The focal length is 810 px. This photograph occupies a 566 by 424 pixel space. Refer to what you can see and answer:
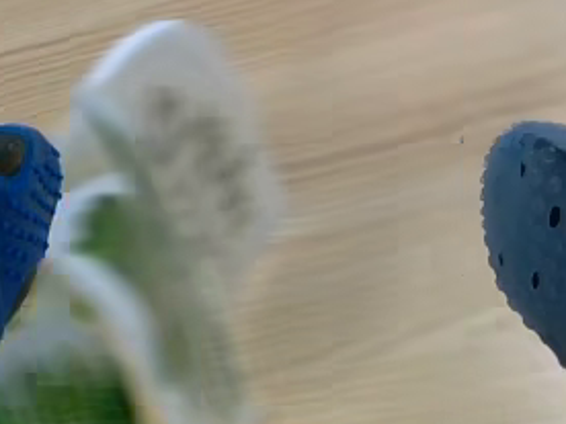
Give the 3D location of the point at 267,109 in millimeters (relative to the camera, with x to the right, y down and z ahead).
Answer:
(-9, -54, 422)

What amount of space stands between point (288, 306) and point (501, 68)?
15.9 cm

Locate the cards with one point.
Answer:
(140, 295)

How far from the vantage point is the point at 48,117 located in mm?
456

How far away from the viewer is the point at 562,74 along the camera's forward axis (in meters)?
0.393

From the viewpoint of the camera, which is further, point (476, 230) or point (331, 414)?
point (476, 230)

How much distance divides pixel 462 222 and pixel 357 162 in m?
0.058

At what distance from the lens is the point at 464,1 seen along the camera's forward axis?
430 mm

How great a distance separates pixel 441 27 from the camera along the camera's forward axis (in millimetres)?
424

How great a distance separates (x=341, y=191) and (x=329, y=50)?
9.1 cm

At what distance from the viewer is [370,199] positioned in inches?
15.01

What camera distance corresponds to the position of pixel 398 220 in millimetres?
372

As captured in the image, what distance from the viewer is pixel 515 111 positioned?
15.28 inches

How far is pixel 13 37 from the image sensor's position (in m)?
0.501

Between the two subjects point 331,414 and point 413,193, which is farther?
point 413,193

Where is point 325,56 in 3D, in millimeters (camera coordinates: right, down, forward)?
(22, -84, 433)

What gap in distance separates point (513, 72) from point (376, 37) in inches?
2.92
